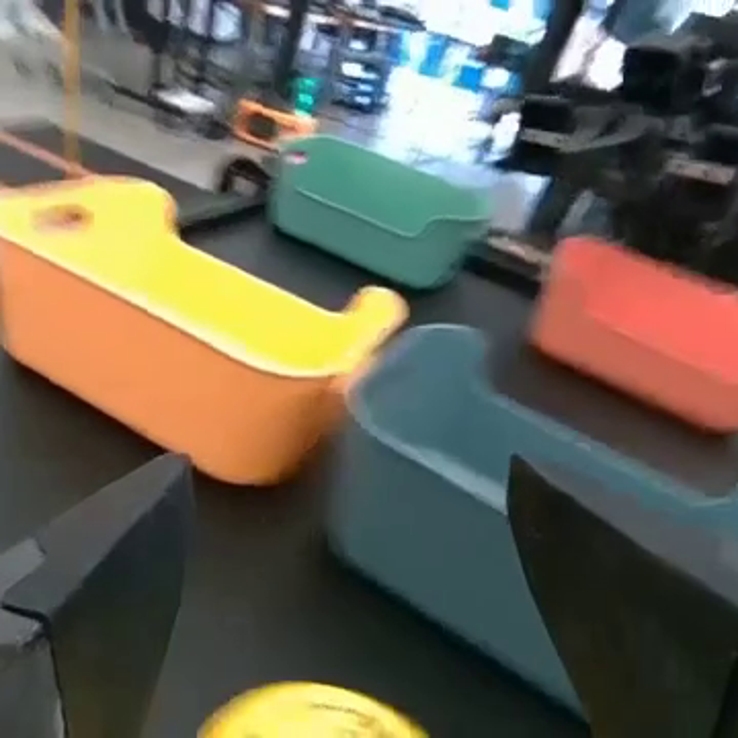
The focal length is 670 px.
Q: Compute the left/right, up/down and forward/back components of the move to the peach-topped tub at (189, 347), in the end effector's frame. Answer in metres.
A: Go 0.051m left, 0.031m down and 0.175m forward.
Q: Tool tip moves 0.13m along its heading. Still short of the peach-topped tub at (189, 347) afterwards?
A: yep
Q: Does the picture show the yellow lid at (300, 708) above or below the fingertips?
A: The yellow lid at (300, 708) appears below the fingertips in the picture.
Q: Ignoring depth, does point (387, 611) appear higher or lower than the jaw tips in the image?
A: Point (387, 611) is lower in the image.
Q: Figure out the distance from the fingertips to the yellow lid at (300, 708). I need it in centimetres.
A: 4.4cm.
